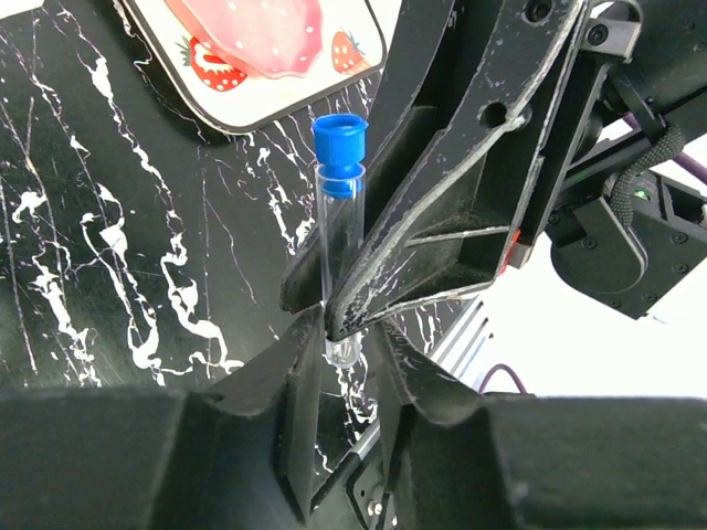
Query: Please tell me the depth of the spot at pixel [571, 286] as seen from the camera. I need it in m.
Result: Roughly 0.239 metres from the viewpoint.
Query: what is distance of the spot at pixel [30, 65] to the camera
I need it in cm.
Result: The spot at pixel [30, 65] sits about 25.4 centimetres away.
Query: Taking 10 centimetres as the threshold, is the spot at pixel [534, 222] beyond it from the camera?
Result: yes
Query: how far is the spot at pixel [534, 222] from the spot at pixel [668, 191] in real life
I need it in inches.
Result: It's about 5.1 inches.
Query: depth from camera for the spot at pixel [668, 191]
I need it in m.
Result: The depth is 0.240 metres.
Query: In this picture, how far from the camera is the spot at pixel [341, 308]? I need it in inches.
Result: I'd say 4.7 inches.
